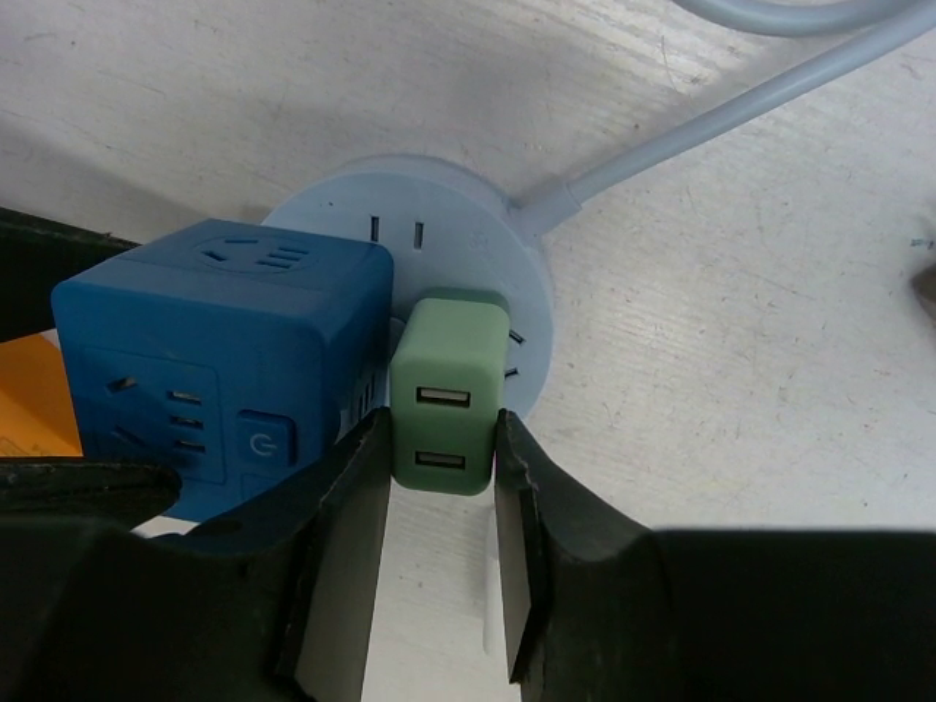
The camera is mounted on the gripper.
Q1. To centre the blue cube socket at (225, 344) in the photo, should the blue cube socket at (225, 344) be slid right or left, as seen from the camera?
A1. right

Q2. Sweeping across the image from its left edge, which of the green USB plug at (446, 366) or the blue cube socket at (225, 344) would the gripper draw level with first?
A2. the blue cube socket

